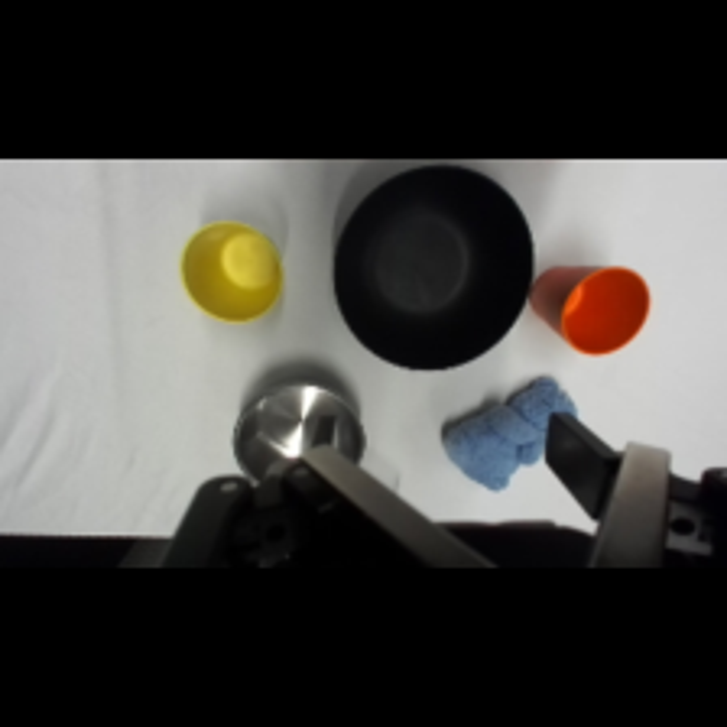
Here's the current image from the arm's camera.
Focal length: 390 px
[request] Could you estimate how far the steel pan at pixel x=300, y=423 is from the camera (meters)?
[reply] 0.433 meters
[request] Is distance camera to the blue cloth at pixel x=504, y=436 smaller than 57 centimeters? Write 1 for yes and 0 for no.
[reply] 1
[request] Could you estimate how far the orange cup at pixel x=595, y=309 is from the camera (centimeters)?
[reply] 39.8 centimeters
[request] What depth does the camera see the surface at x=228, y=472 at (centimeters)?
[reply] 46.0 centimeters
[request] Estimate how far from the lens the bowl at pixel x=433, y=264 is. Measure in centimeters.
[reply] 39.2 centimeters
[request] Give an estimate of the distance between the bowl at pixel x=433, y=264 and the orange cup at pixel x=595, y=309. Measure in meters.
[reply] 0.171 meters
